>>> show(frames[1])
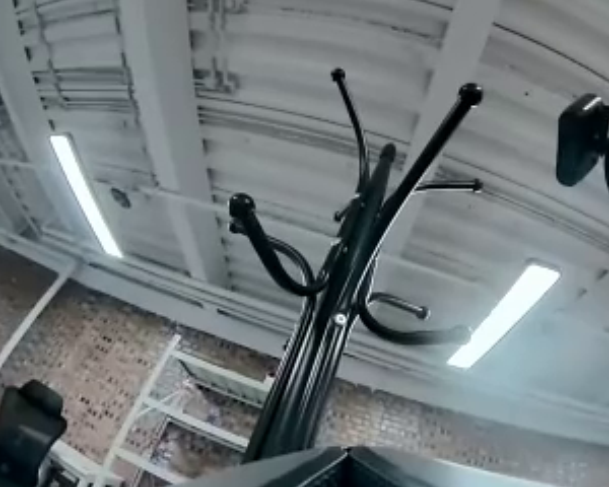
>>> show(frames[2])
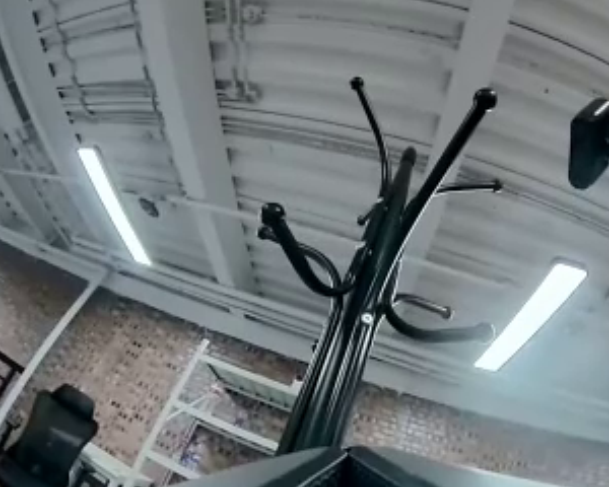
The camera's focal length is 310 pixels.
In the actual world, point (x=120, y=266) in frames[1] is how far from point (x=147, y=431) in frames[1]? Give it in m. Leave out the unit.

1.94

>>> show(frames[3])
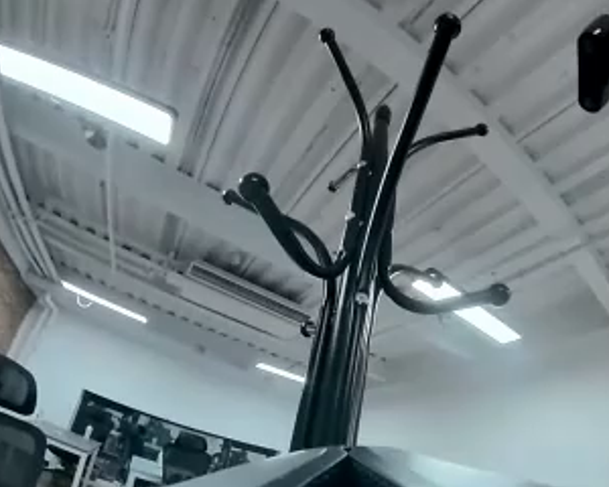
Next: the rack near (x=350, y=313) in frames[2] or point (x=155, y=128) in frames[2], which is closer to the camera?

rack near (x=350, y=313) in frames[2]

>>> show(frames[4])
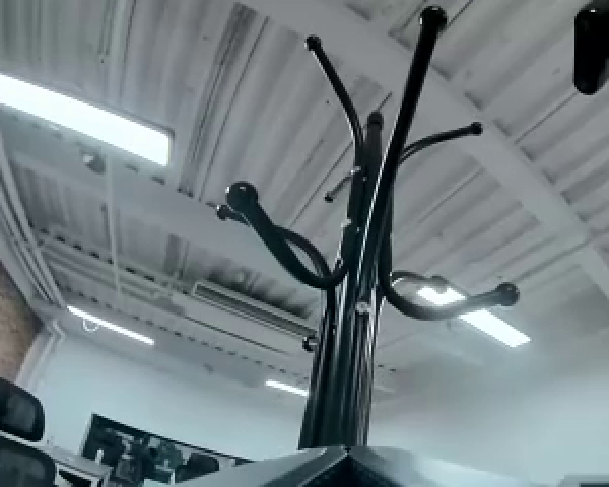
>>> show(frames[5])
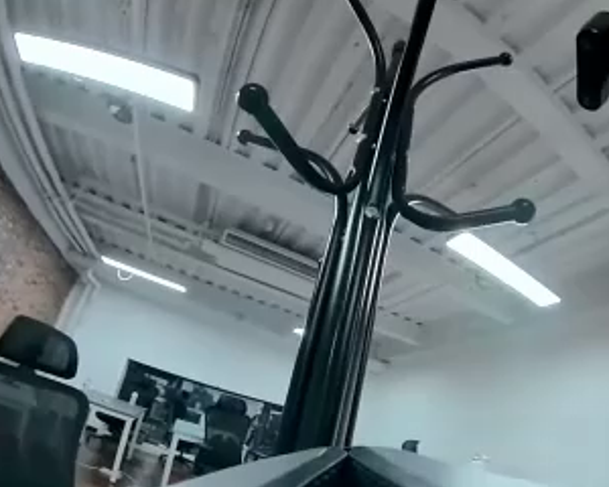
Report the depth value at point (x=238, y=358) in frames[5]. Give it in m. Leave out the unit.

4.90

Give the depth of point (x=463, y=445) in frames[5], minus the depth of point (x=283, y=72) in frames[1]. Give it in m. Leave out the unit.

1.06

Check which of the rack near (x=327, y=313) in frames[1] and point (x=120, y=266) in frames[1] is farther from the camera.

point (x=120, y=266) in frames[1]

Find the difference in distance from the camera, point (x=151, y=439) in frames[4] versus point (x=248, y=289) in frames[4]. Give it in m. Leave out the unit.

0.61

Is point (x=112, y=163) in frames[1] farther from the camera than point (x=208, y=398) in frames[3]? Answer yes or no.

no

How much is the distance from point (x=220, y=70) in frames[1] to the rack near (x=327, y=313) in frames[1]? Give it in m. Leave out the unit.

2.08

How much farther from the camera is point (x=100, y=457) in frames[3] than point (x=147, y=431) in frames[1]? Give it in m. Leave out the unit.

1.20

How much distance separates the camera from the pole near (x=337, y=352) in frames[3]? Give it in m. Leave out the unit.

0.22

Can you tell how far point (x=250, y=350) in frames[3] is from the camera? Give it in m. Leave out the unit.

5.12

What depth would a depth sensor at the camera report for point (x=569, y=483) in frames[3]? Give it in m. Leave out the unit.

1.53

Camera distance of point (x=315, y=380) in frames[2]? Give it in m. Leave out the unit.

0.25

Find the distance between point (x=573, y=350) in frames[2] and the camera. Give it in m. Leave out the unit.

2.06

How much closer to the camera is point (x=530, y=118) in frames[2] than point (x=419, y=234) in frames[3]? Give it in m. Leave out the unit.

1.03

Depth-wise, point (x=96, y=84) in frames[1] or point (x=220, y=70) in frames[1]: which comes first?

point (x=220, y=70) in frames[1]

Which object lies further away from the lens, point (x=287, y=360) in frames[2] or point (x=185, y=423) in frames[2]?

point (x=287, y=360) in frames[2]

